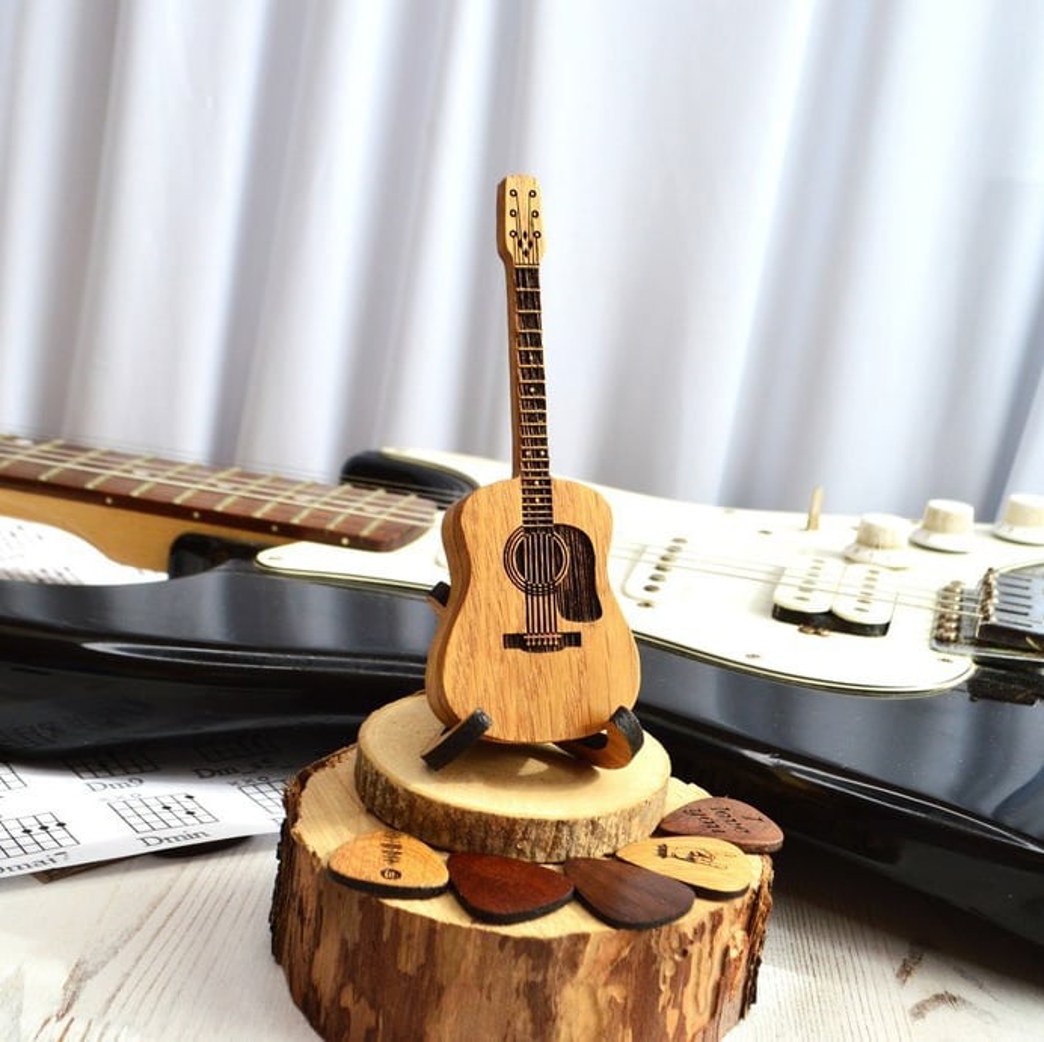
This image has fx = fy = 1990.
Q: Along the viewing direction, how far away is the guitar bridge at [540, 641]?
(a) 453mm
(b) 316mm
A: a
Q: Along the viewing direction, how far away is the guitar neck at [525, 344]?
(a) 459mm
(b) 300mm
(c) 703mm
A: a
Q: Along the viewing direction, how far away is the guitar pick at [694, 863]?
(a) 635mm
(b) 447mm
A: b
